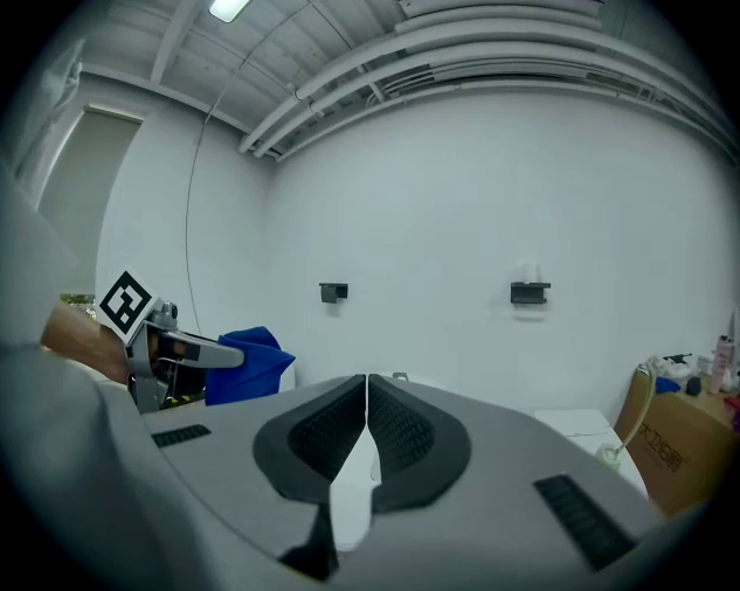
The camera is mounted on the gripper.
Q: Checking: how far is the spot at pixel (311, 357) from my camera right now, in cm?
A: about 128.8 centimetres
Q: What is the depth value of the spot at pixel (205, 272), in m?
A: about 1.177 metres
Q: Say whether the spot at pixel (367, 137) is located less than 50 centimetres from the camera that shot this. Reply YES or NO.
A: NO
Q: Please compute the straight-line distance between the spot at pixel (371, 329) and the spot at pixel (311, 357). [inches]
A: about 23.3 inches
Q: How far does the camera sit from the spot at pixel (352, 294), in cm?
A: about 110.3 centimetres
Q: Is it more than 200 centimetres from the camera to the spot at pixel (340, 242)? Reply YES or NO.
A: NO
